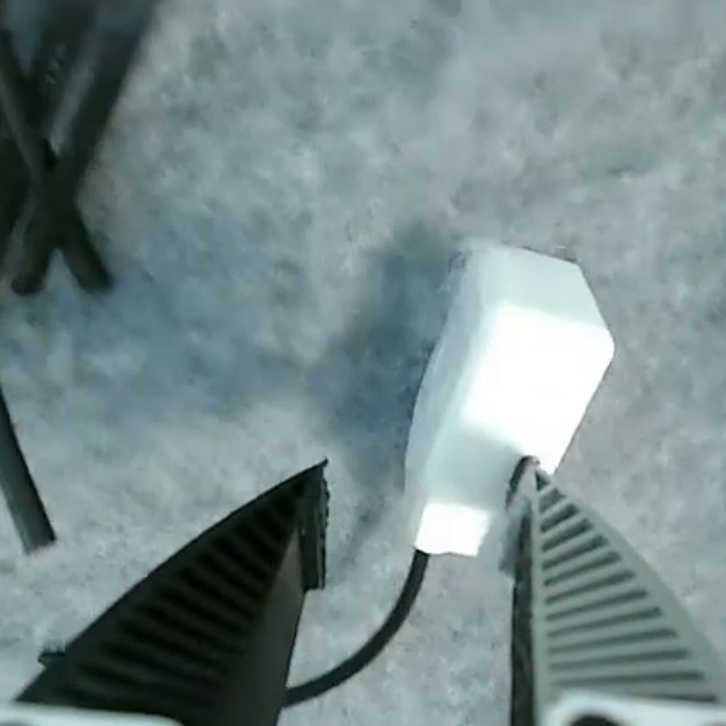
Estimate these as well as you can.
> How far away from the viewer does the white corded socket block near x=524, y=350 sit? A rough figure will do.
0.13 metres.
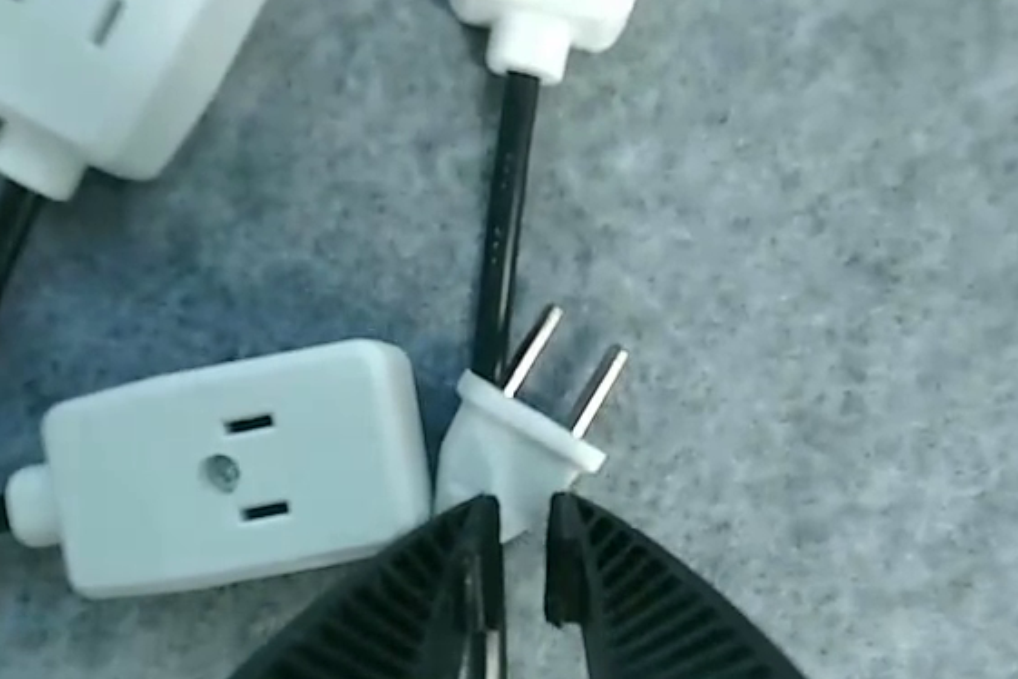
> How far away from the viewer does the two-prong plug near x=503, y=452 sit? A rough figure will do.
0.14 metres.
